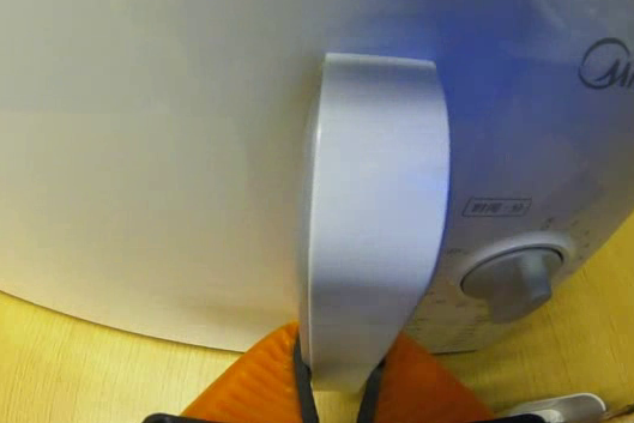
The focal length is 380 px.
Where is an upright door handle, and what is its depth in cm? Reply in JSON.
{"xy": [374, 186], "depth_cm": 5.4}
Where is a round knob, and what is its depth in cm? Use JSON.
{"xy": [519, 282], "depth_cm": 10.6}
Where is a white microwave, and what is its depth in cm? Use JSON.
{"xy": [113, 125], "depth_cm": 7.6}
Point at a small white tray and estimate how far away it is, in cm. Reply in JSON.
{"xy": [561, 408], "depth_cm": 15.3}
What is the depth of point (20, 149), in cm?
8.2
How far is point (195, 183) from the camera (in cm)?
8.9
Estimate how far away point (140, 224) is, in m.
0.103
